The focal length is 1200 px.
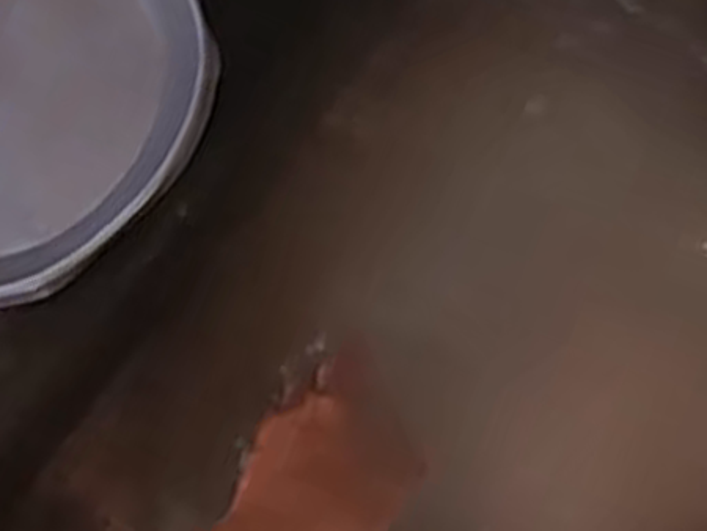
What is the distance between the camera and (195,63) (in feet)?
1.61

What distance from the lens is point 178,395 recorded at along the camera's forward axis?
57.6cm

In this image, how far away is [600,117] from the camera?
0.60 meters

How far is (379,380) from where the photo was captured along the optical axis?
55.3cm

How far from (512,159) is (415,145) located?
0.05m

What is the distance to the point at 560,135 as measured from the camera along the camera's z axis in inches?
23.71

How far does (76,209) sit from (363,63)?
17.0 cm

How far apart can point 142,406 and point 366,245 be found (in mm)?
132

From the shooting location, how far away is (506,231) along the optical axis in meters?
0.60

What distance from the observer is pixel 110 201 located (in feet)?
1.62

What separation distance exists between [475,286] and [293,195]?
10.0 cm

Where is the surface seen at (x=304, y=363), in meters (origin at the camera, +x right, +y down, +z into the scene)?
(-0.023, 0.045, 0.561)

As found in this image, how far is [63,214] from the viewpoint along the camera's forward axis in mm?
500

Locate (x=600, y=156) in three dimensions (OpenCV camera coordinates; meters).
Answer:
(0.123, -0.055, 0.602)

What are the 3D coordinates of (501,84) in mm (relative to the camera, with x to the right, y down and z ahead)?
(75, -92, 605)

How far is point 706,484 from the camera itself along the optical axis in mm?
604

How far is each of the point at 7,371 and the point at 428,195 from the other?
223mm

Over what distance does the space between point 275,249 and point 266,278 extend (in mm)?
15
